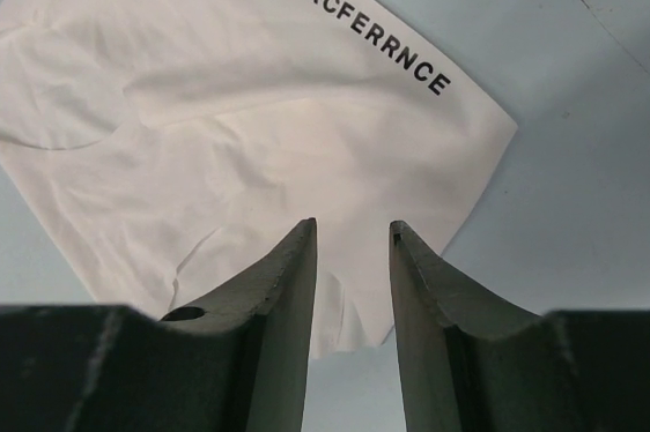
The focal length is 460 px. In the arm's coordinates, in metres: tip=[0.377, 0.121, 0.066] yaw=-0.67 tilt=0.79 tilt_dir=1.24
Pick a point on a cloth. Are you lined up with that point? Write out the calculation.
Cloth: at (197, 91)
Going straight down, the gripper lands at: (389, 193)
Offset right in the image ≈ -0.098 m
Offset up in the image ≈ 0.045 m
Image right, in the arm's axes = (cos(yaw), sin(yaw)) = (cos(-0.67), sin(-0.67)) = (0.784, -0.621)
Image up, in the arm's axes = (-sin(yaw), cos(yaw)) = (0.621, 0.784)
Move = offset right × image right + offset up × image up = -0.098 × (0.784, -0.621) + 0.045 × (0.621, 0.784) = (-0.049, 0.096) m
Goal = tip + move = (0.377, 0.121) + (-0.049, 0.096) = (0.328, 0.217) m
Length of the move = √((-0.049)² + 0.096²) = 0.108 m
Lined up (within 0.02 m)? 0.108 ≥ 0.02, so no
